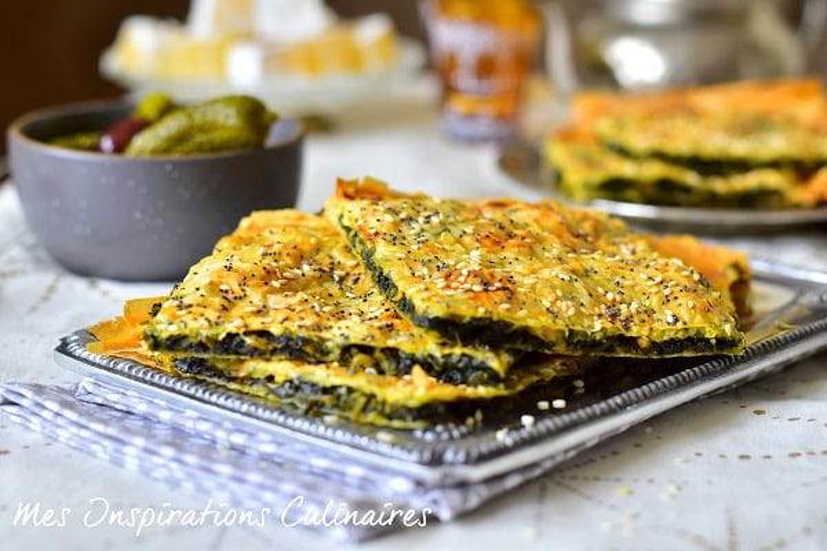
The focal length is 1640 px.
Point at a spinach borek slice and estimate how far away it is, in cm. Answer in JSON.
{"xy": [535, 280], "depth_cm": 53.3}
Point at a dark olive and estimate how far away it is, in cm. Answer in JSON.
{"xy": [120, 134], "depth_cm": 66.1}
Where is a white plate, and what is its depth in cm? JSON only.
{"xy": [283, 86], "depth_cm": 89.8}
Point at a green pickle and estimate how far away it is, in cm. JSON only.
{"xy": [206, 128], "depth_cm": 65.8}
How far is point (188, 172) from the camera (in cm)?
64.6
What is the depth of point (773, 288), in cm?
63.1
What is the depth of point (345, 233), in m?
0.571
